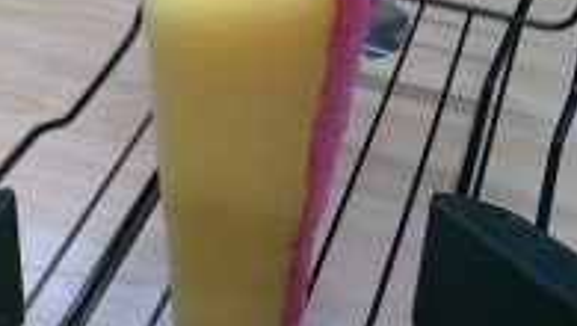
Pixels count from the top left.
<question>Which lies at the greater depth: the spot at (x=519, y=155) or the sponge located at (x=238, y=111)?</question>
<answer>the spot at (x=519, y=155)</answer>
<question>Estimate the distance from the camera to the spot at (x=341, y=262). (in inches)</question>
<answer>approx. 9.0in</answer>
<question>The spot at (x=60, y=19) is how far from the camera, in inches?</question>
<answer>approx. 12.1in</answer>
